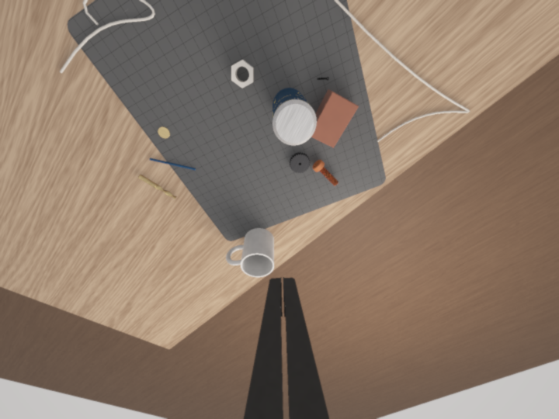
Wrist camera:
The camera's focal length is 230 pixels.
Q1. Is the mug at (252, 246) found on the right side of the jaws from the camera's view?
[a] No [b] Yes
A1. [a]

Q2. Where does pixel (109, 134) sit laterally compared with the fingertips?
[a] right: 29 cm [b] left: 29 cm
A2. [b]

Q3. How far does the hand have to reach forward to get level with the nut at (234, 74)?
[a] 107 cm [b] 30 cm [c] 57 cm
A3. [b]

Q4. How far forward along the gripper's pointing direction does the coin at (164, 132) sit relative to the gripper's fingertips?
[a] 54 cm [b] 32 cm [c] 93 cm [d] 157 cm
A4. [b]

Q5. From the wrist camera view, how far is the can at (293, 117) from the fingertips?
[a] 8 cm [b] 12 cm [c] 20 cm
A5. [c]

